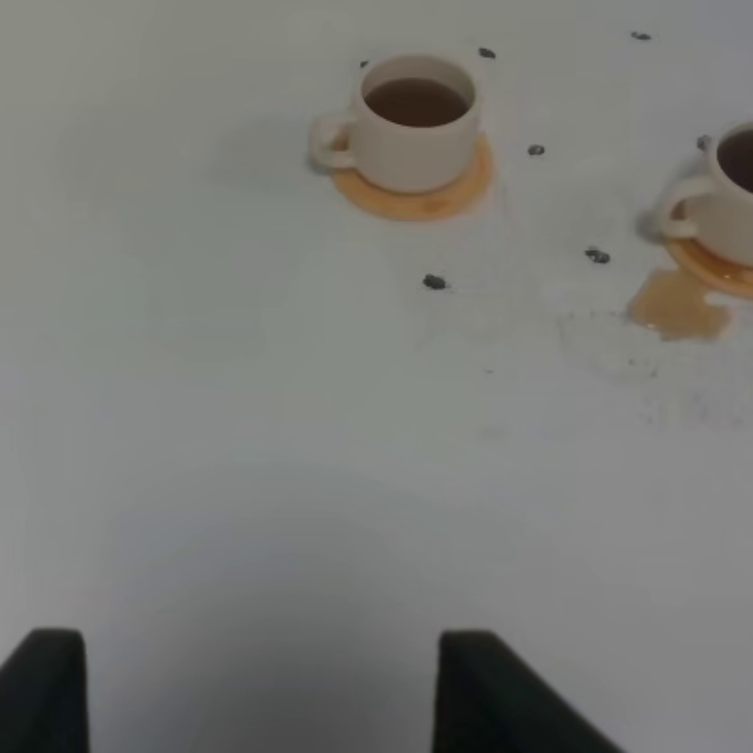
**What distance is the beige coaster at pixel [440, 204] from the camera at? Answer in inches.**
19.1 inches.

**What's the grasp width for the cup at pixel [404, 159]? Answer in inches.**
2.2 inches or so.

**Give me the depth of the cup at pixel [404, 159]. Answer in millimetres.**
Roughly 469 millimetres.

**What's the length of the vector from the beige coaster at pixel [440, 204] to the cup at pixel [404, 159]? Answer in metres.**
Roughly 0.030 metres in a straight line.

